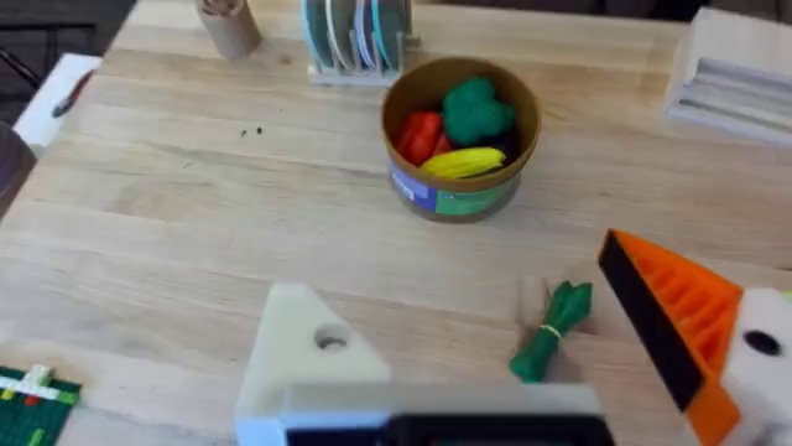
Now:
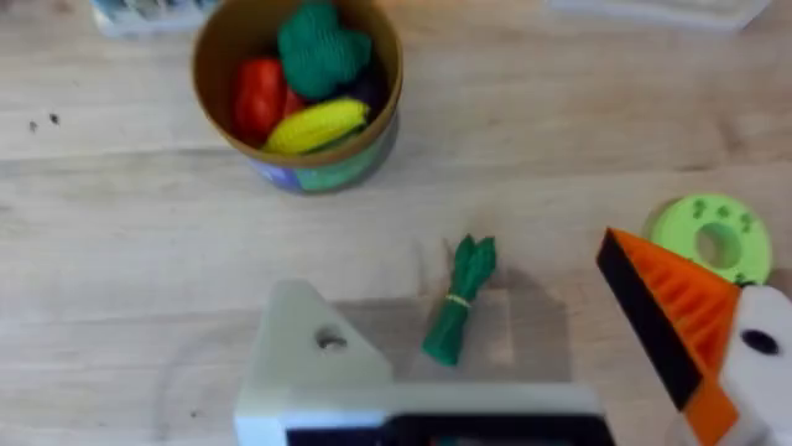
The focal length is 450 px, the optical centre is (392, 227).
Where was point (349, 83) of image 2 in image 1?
[492, 137]
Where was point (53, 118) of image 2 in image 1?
[259, 130]
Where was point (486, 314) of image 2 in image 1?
[572, 353]
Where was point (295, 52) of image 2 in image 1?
[457, 106]
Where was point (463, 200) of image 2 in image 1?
[565, 252]
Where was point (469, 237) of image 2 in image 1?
[568, 281]
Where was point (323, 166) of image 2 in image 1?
[461, 191]
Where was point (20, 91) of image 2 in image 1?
[241, 108]
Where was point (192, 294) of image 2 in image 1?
[327, 277]
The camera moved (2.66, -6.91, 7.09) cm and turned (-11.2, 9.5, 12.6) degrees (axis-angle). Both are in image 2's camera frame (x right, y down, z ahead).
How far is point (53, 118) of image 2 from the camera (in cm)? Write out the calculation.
Same point in image 1: (259, 130)
Lens distortion: small
With the camera's turn undone = (259, 130) rotated by (11.2, -9.5, -12.6) degrees = (131, 68)
Disparity in x = 131 - 53 = 78 px
Pixels from centre = 131 - 392 = -261 px
Depth = (focal length * move right - pixels from centre * move ahead) / disparity = (450 * 2.66 - (-261) * 7.09) / 78 = (1197 - (-1850.49)) / 78 = 3047.49 / 78 = 39.1 cm
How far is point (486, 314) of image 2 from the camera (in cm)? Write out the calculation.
Same point in image 1: (572, 353)
Lens distortion: small
With the camera's turn undone = (572, 353) rotated by (11.2, -9.5, -12.6) degrees = (499, 228)
Disparity in y = 228 - 314 = -86 px
Pixels from centre = 228 - 227 = 1 px
Depth = (focal length * move down - pixels from centre * move ahead) / disparity = (450 * (-6.91) - 1 * 7.09) / (-86) = (-3109.5 - 7.09) / (-86) = -3116.59 / (-86) = 36.2 cm
